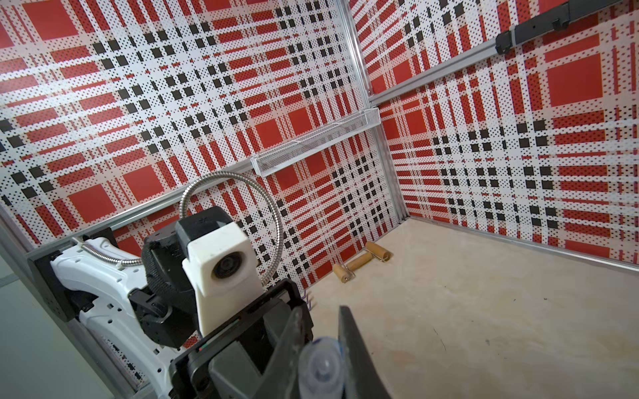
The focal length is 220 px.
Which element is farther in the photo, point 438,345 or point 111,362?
point 111,362

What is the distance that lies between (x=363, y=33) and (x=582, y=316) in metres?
0.841

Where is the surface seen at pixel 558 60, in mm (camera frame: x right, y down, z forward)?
(437, -234, 410)

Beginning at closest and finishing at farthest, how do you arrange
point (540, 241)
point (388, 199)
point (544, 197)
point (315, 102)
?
1. point (544, 197)
2. point (540, 241)
3. point (315, 102)
4. point (388, 199)

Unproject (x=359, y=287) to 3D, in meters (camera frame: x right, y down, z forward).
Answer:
(0.109, 0.245, 0.645)

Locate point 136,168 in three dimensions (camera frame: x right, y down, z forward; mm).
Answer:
(-476, -66, 573)

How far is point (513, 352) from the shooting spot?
14.54 inches

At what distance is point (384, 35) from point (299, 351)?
2.690 feet

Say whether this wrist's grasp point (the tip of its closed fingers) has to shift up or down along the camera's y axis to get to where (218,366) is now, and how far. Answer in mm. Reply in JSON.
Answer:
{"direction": "down", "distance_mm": 48}

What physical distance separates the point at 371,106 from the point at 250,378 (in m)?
0.837

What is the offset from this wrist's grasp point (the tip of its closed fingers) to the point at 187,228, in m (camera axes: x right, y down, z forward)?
(-0.081, -0.033, 0.039)

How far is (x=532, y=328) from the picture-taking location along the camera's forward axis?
39.2cm

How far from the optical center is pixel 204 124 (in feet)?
2.061

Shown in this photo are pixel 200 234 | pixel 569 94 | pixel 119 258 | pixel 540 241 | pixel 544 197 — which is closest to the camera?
pixel 200 234

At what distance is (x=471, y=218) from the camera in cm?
72.0

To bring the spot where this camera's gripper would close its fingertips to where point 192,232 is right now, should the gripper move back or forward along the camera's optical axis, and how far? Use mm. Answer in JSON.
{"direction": "forward", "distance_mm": 37}

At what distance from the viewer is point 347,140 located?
83.1 cm

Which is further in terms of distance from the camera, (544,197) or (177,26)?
(177,26)

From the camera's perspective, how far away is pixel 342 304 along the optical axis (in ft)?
2.002

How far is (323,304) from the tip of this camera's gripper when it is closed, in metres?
0.592

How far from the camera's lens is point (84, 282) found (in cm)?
31.8

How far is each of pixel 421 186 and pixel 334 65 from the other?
0.512 meters

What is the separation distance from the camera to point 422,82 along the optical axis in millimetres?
626

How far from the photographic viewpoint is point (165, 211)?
60.9 cm

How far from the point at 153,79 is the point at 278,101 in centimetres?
32.4

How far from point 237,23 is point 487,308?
904 mm
